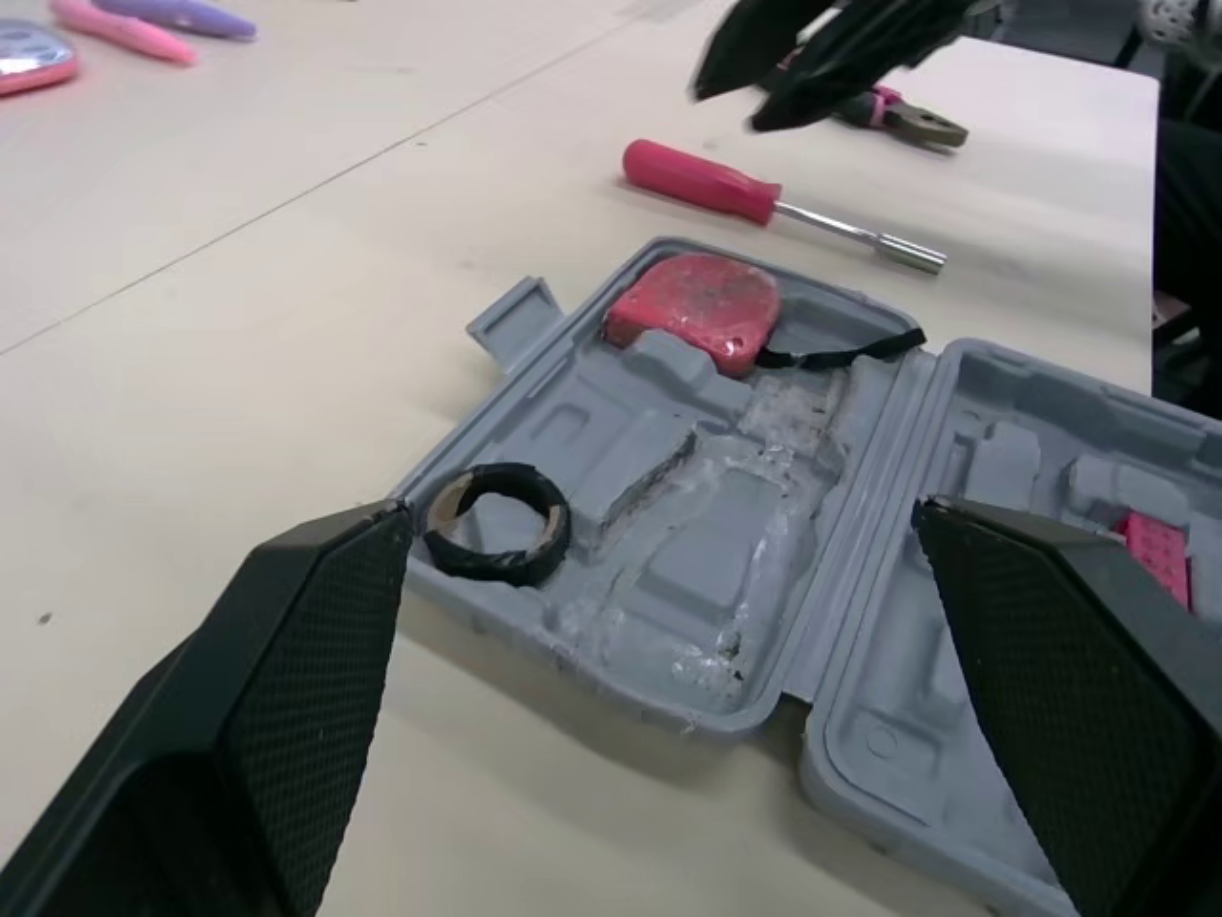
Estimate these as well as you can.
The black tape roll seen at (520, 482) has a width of 43 mm.
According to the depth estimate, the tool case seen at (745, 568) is 222 mm from the camera.
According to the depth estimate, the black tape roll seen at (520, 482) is 226 mm from the camera.
